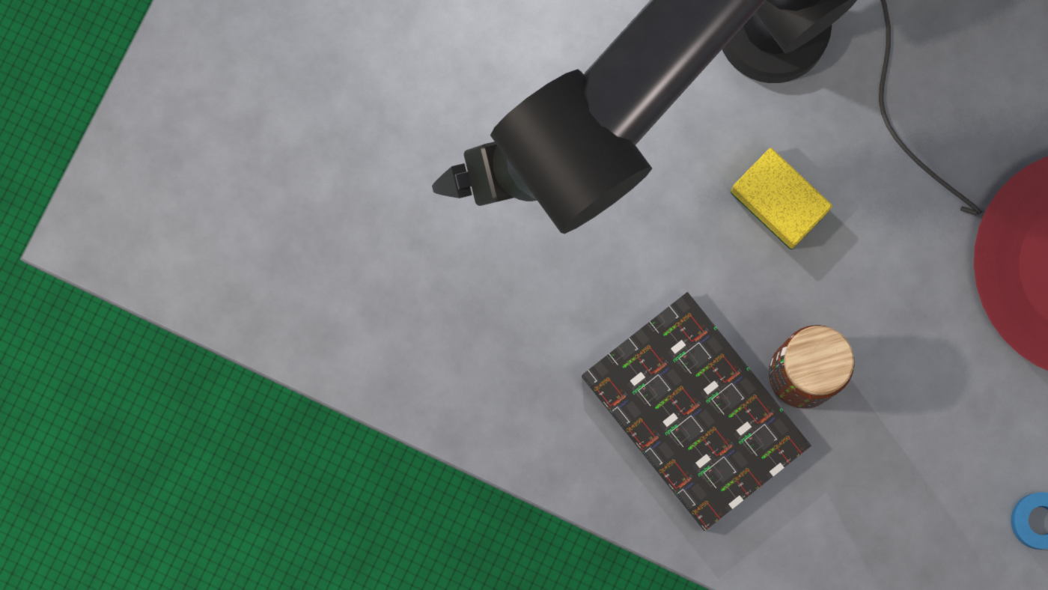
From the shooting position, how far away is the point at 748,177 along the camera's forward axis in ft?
8.512

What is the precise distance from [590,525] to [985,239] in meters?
0.543

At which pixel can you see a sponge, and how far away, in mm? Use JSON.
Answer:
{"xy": [781, 198], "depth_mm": 2591}

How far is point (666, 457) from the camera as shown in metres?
2.561

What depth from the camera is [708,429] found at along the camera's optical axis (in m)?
2.565

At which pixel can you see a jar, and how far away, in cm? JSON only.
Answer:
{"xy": [811, 367], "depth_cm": 246.3}

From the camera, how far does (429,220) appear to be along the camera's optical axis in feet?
8.612

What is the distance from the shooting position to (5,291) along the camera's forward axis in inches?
138.80

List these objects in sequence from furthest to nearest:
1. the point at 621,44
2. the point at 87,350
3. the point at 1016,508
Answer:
the point at 87,350, the point at 1016,508, the point at 621,44

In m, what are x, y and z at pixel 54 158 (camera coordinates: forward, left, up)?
(3.554, 0.714, 0.208)

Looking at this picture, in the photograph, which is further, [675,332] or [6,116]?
[6,116]

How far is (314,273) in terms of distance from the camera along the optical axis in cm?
261.6

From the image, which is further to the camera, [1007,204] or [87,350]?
[87,350]

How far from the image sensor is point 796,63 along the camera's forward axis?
2.616m

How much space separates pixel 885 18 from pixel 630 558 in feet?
3.641

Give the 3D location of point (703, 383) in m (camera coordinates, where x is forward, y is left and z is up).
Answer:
(2.572, -0.197, -0.098)

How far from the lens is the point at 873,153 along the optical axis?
2.638 m

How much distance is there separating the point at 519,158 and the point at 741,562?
2.506 feet

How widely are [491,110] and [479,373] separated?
300 mm
